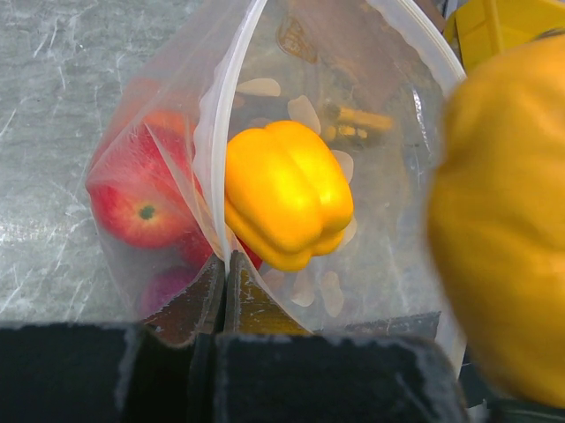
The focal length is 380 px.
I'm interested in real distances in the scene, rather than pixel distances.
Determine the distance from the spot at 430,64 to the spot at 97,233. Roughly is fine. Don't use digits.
twenty-six centimetres
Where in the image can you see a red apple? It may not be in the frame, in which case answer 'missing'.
139,198
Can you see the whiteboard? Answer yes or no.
no
